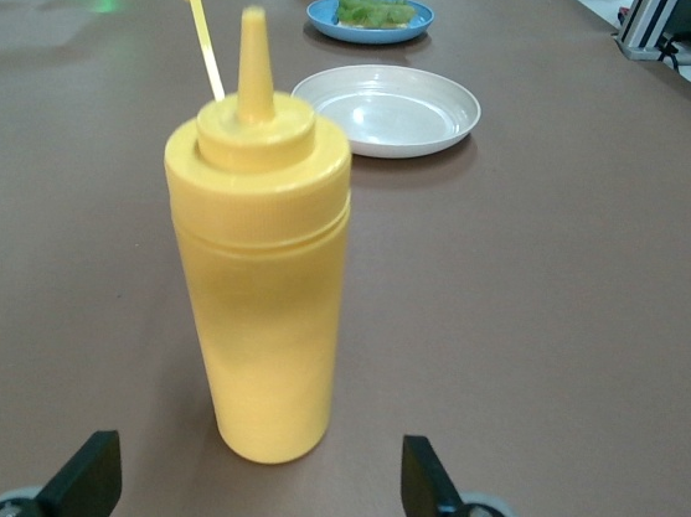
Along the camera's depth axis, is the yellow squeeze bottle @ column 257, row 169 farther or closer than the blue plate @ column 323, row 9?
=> closer
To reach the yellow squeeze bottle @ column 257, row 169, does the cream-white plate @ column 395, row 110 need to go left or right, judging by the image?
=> left
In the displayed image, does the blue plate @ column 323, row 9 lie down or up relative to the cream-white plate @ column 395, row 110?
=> up
